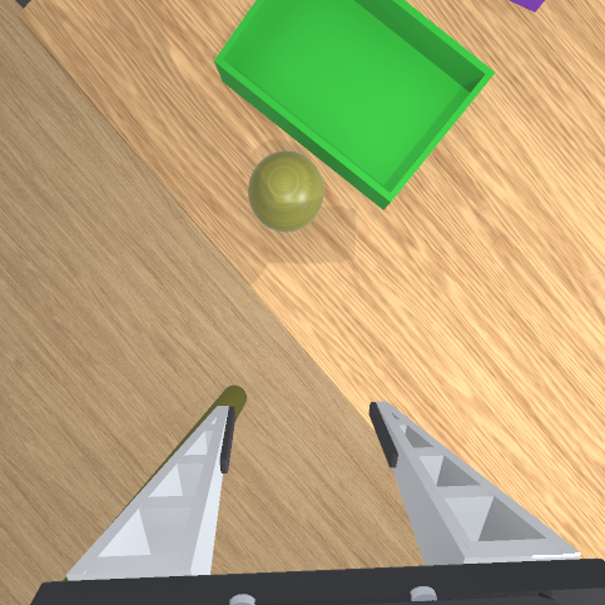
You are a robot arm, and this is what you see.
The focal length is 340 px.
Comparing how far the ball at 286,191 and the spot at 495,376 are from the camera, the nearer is the ball at 286,191.
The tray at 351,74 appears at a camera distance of 32.9 centimetres.
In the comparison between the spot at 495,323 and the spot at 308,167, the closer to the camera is the spot at 308,167.
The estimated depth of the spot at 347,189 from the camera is 33.5 centimetres.
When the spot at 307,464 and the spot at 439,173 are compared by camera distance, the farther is the spot at 307,464.
